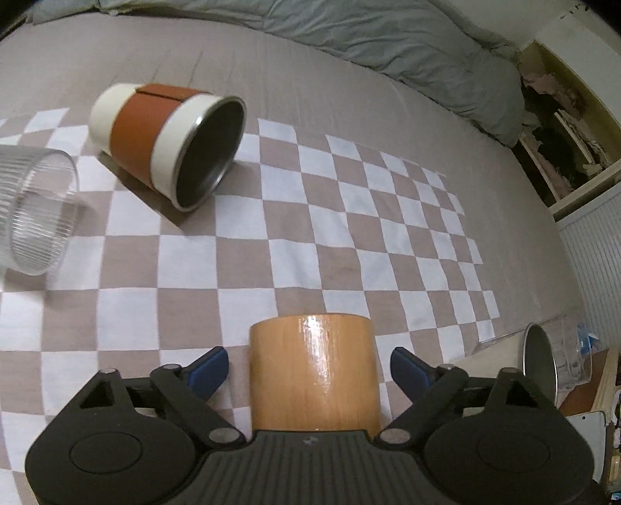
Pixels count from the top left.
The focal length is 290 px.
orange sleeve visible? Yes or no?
Yes
